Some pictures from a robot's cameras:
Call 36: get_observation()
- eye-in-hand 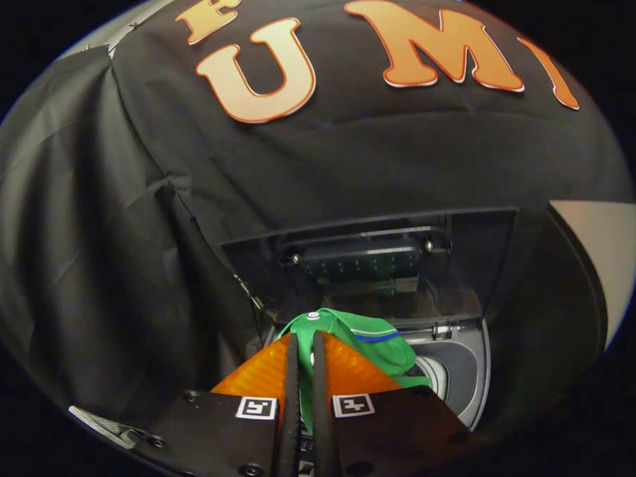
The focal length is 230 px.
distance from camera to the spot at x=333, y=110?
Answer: ~45.6 centimeters
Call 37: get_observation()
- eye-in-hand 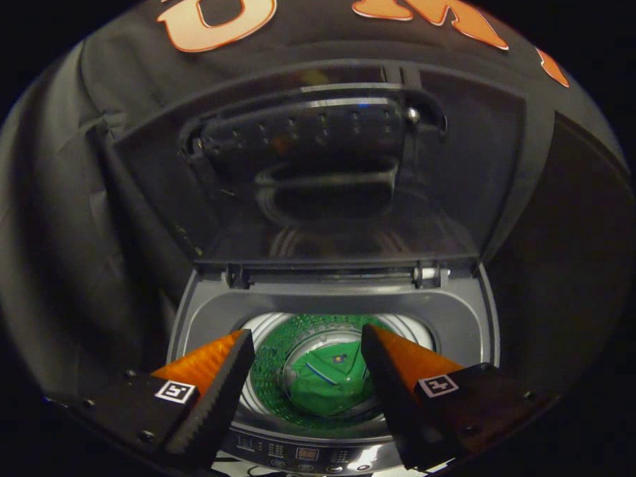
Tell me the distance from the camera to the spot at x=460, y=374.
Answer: ~6.5 centimeters
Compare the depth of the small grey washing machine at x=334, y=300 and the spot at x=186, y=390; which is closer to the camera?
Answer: The spot at x=186, y=390
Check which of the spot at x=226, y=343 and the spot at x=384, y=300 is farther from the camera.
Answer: The spot at x=384, y=300
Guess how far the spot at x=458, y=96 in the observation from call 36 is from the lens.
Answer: ~34.3 centimeters
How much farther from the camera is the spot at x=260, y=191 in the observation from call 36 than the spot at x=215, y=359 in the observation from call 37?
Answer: 57.8 centimeters
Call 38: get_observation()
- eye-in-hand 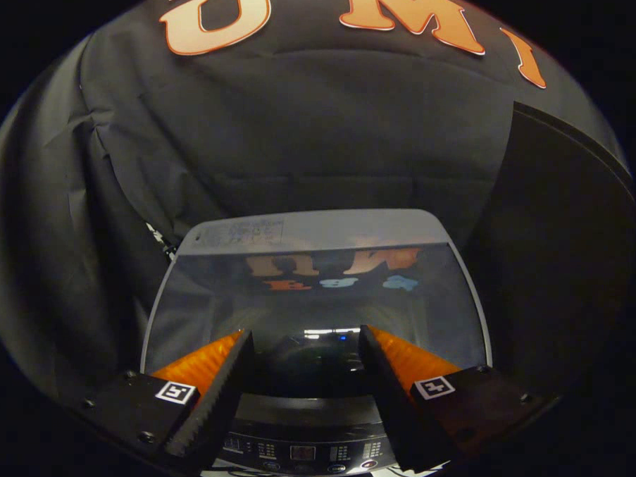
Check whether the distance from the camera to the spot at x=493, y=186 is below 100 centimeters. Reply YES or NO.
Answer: YES
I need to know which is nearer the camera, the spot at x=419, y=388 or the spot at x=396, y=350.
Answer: The spot at x=419, y=388
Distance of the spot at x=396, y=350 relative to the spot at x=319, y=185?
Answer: ~53.7 centimeters
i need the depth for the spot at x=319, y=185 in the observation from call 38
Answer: ~59.2 centimeters
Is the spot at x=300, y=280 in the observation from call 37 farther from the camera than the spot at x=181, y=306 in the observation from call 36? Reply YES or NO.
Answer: NO
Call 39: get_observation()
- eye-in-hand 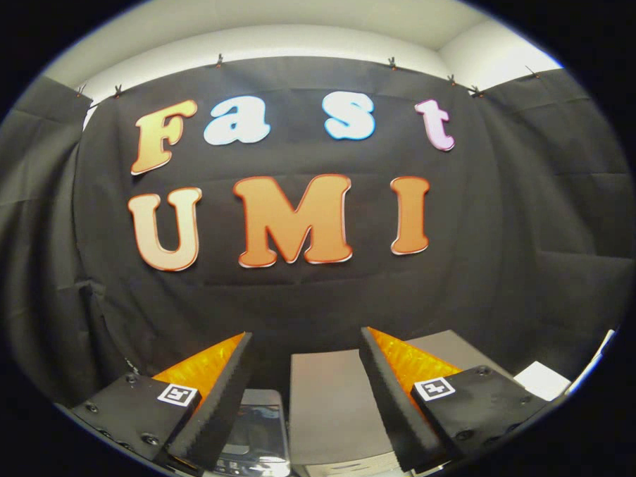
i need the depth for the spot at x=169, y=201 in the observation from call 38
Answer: ~62.1 centimeters
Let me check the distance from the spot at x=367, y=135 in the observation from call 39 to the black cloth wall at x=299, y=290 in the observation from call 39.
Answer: ~68.1 centimeters
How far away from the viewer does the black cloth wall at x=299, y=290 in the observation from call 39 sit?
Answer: ~76.8 centimeters
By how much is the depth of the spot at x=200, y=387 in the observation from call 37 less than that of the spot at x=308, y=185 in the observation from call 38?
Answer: 52.6 centimeters
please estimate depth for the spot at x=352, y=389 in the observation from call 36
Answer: ~7.9 centimeters
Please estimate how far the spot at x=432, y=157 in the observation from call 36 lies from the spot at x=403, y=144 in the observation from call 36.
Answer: ~7.6 centimeters
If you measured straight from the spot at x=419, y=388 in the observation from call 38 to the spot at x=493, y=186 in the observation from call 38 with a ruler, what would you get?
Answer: ~73.2 centimeters
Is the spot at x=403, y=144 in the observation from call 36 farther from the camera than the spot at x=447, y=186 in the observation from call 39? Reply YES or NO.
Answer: NO
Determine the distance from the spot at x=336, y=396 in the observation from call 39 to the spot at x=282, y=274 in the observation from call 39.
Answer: ~51.6 centimeters
